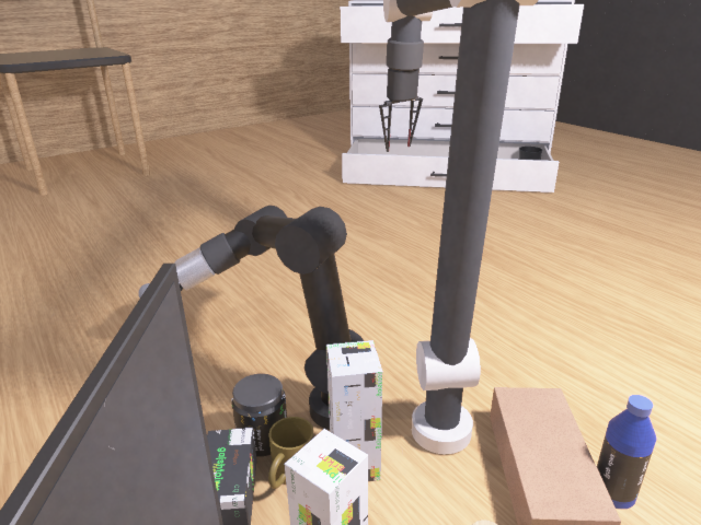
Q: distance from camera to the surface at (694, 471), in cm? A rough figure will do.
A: about 84 centimetres
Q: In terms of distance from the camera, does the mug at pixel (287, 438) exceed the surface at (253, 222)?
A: no
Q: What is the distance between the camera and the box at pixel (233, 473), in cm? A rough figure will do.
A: about 76 centimetres
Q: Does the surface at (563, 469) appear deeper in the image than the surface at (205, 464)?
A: yes
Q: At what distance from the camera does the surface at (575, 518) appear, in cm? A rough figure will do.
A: about 69 centimetres
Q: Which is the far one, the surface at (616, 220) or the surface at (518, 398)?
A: the surface at (616, 220)
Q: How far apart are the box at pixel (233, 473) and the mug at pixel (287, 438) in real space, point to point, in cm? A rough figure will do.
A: about 12 centimetres
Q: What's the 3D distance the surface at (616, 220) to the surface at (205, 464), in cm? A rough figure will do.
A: about 166 centimetres
